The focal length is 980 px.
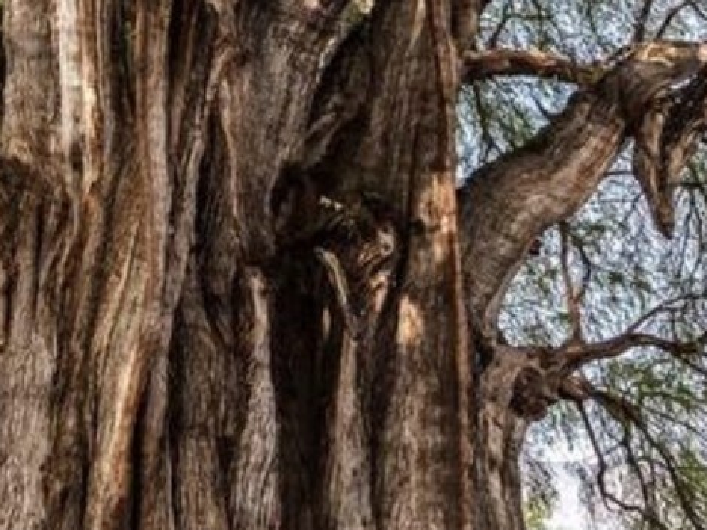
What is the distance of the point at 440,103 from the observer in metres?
5.25

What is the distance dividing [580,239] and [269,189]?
4.42 meters

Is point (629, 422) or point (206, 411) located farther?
point (629, 422)

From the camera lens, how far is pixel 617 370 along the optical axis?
33.2ft

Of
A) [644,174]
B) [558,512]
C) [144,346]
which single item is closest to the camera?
[144,346]

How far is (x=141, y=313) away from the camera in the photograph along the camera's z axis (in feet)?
13.7

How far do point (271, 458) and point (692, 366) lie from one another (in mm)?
5429

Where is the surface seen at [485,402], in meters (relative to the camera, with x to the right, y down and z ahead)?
(0.84, 0.91, 6.98)

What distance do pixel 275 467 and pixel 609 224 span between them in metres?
5.50

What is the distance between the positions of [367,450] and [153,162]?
187cm

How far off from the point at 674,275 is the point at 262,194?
4923 mm

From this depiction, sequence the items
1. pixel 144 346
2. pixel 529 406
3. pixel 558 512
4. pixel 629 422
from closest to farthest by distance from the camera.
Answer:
pixel 144 346 < pixel 529 406 < pixel 629 422 < pixel 558 512

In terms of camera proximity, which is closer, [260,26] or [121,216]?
[121,216]

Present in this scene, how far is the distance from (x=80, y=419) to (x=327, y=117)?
8.79ft

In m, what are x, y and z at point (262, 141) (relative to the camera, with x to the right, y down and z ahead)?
(-0.55, -0.73, 5.71)

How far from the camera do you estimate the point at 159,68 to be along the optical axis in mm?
4263

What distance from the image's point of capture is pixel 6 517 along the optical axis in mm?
4008

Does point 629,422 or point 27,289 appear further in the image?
point 629,422

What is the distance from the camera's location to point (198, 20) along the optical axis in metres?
4.50

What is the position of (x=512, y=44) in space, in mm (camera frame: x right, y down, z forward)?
(1333, -1929, 8735)

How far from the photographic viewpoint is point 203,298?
4.98m

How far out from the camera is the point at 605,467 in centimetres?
1014

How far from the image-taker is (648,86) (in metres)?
6.13
